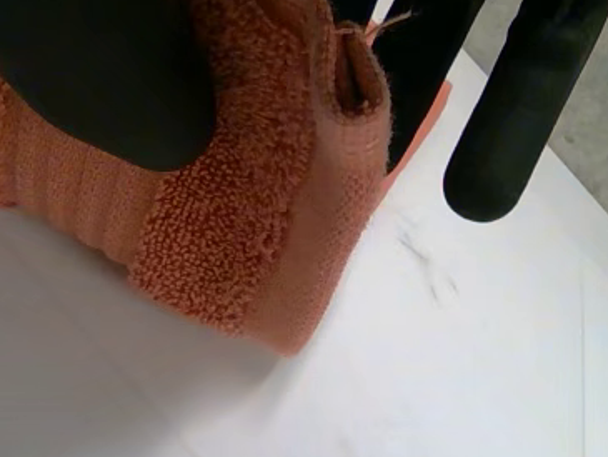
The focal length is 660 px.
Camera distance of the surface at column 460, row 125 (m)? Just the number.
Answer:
0.443
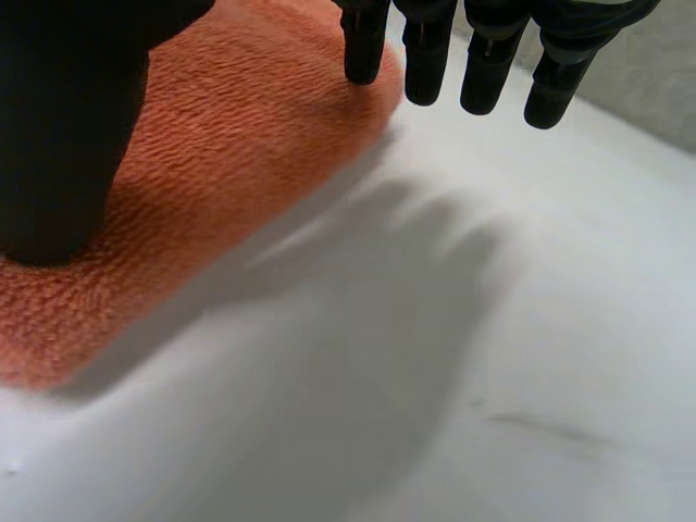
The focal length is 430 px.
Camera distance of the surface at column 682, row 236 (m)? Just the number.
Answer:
0.278
